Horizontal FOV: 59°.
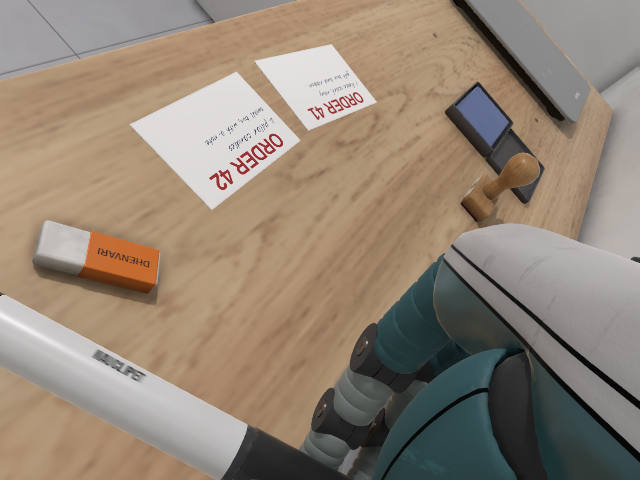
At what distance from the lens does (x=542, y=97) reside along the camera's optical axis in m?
0.880

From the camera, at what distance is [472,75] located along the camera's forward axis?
0.777 meters

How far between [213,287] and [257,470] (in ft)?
0.645

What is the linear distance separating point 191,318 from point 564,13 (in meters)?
1.380

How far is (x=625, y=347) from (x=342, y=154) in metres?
0.438

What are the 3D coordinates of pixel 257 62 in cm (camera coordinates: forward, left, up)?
(48.8, 5.3, 15.2)

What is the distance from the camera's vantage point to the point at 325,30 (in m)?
0.590

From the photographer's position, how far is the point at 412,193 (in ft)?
1.751

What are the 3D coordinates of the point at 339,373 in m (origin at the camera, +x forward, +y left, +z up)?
(0.370, -0.013, -0.087)

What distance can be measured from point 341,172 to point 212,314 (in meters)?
0.197

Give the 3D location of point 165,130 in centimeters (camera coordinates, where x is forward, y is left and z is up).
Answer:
(38.4, 10.4, 7.4)

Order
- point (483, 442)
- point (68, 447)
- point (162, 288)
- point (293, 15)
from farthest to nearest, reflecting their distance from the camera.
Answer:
point (293, 15), point (162, 288), point (68, 447), point (483, 442)

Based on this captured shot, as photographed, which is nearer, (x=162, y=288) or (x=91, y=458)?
(x=91, y=458)

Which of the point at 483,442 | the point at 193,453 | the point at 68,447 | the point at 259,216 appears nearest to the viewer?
the point at 483,442

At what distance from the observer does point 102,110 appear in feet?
1.183

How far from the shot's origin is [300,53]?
1.762 feet

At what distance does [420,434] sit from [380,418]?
0.097m

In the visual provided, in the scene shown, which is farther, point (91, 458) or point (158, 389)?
point (91, 458)

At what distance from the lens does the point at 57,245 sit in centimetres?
28.5

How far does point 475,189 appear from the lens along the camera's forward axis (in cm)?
57.7

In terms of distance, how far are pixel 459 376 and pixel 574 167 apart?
83.7cm

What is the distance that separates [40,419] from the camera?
253mm

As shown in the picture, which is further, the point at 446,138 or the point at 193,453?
the point at 446,138
